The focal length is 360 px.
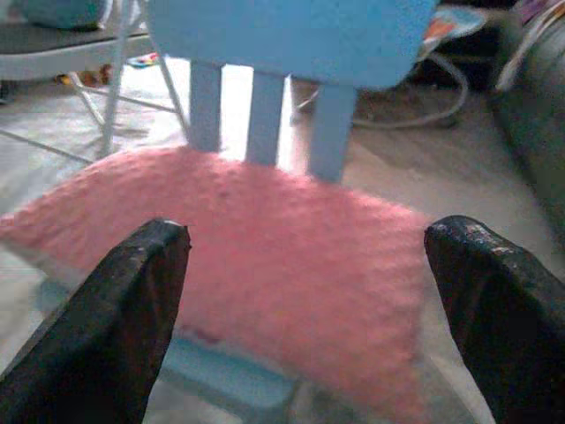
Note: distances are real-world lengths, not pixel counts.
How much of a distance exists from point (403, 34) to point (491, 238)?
0.34 metres

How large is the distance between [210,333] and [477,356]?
25.1cm

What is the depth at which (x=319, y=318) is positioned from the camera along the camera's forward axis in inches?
11.19

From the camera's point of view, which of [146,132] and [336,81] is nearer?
[336,81]

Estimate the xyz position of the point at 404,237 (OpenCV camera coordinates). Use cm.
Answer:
(12.5, 3.1, 36.8)

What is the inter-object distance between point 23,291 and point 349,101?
2.399 ft

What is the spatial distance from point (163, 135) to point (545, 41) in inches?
44.51

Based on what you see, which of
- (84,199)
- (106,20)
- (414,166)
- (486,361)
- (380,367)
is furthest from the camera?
(414,166)

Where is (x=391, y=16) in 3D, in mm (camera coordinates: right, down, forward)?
(108, -190, 354)

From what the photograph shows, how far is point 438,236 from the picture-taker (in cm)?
9.7

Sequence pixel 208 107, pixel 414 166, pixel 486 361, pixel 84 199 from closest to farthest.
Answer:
pixel 486 361
pixel 84 199
pixel 208 107
pixel 414 166

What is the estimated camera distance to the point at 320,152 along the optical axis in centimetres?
43.9

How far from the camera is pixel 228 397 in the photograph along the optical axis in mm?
305

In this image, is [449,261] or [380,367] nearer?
[449,261]

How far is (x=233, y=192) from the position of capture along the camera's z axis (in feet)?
1.23

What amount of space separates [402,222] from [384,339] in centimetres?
14.7

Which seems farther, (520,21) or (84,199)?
(520,21)

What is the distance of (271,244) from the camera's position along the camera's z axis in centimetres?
33.0

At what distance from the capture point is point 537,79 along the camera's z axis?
0.91 m

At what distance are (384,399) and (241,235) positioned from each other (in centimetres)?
17.8

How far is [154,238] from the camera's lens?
82 millimetres

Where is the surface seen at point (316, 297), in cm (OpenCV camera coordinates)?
(2.8, 7.5, 29.6)

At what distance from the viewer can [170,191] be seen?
0.37 meters
